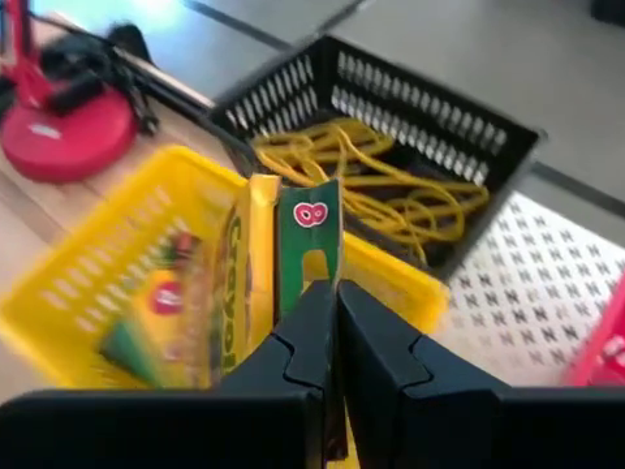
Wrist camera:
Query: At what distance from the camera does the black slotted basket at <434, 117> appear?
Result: 25.2 cm.
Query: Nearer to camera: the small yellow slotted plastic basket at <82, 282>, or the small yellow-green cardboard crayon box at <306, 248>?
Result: The small yellow-green cardboard crayon box.
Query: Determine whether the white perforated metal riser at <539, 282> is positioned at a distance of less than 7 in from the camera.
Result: No.
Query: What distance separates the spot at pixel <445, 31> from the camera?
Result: 202.4 cm.
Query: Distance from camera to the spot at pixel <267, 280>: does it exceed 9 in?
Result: No.
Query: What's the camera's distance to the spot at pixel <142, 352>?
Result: 19.6 cm.
